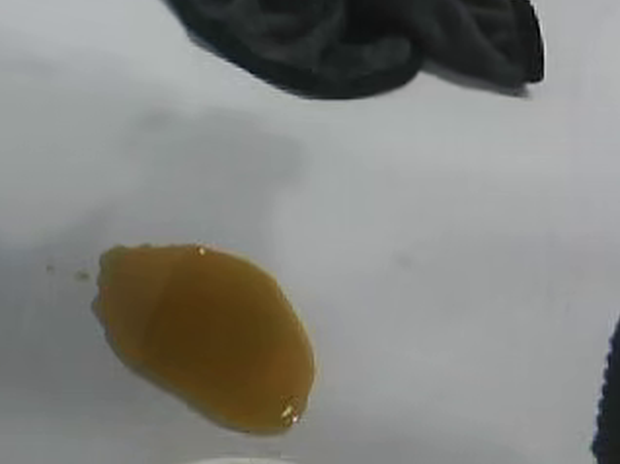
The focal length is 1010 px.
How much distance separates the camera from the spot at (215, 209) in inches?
12.5
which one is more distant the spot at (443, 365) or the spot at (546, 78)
spot at (546, 78)
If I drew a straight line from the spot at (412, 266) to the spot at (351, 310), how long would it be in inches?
1.2
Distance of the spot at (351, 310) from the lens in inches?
11.8
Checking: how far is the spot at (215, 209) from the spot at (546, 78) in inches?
6.4
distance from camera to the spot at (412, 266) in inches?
12.5
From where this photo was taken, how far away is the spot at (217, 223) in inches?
12.4
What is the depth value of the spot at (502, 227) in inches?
13.4
